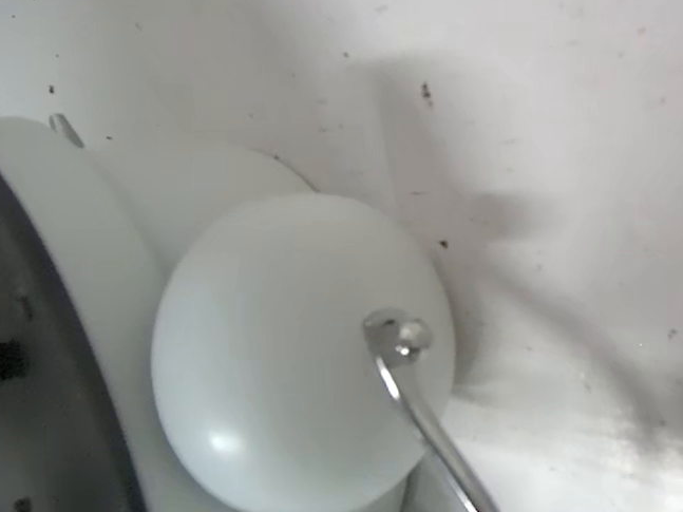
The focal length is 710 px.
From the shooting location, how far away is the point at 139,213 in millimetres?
129

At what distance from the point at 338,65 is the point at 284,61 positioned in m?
0.017

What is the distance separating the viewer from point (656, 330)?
0.097 meters

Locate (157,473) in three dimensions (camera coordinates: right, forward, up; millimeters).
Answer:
(-24, 116, -29)

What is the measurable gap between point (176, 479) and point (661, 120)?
0.084m

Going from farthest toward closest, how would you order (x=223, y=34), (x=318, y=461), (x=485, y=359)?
(x=223, y=34)
(x=485, y=359)
(x=318, y=461)

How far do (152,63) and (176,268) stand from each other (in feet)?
0.314

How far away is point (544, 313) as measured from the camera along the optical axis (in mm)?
114

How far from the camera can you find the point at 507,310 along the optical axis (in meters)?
0.121

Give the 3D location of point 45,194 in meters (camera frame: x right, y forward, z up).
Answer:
(-0.039, 0.125, 0.008)

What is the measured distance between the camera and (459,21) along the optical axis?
114 mm

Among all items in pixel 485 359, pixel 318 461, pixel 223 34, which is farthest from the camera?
pixel 223 34

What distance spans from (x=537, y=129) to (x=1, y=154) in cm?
7.9

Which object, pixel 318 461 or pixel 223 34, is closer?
pixel 318 461

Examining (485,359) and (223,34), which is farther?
(223,34)

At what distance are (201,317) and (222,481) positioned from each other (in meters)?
0.022

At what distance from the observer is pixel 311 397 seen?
107 mm

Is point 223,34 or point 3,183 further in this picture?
point 223,34

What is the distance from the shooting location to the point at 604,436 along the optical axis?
110 millimetres

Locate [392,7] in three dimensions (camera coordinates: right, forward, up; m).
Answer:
(0.009, 0.126, 0.039)

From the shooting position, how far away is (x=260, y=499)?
0.111m

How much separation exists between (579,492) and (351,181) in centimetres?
7.0

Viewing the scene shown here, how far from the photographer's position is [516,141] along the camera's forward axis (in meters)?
0.110
